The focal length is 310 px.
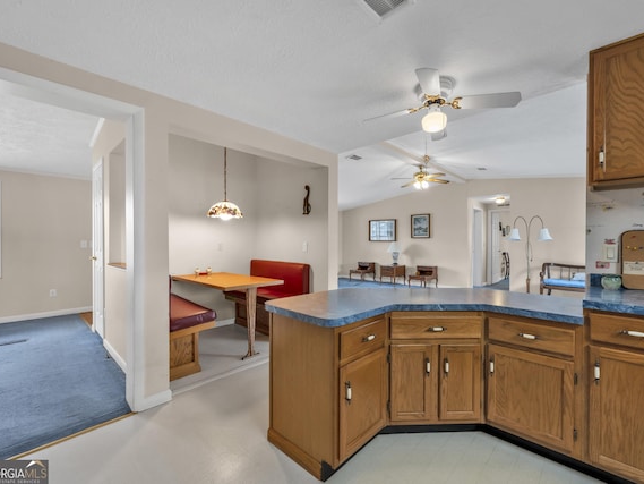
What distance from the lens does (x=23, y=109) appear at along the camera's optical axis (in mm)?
3049

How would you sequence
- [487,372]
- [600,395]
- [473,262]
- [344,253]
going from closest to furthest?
[600,395]
[487,372]
[473,262]
[344,253]

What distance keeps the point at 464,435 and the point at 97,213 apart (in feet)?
14.9

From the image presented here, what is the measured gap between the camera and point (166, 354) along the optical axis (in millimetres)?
2497

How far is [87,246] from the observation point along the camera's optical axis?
561 cm

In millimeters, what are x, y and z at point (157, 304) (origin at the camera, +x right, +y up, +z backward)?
(-1221, -467, -2431)

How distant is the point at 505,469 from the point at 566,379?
0.60m

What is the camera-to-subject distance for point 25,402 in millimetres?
2525

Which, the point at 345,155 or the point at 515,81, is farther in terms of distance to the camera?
the point at 345,155

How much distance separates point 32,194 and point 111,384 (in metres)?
3.99

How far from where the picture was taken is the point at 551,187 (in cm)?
642

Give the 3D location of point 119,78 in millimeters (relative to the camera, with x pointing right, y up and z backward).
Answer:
(-1348, 1091, -2186)

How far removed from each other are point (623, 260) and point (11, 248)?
718 centimetres

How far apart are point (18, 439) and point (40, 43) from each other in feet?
7.75

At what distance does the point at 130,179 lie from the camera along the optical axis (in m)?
2.41

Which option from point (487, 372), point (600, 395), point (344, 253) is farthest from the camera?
point (344, 253)

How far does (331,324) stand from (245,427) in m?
1.18

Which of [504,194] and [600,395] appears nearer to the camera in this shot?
[600,395]

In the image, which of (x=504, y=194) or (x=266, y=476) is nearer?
(x=266, y=476)

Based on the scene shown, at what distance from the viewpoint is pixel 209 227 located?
471 cm

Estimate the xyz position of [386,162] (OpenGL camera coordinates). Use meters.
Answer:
(1.20, 1.45, -5.70)

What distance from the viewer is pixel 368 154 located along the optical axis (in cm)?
517

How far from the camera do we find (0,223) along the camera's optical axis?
4.84m
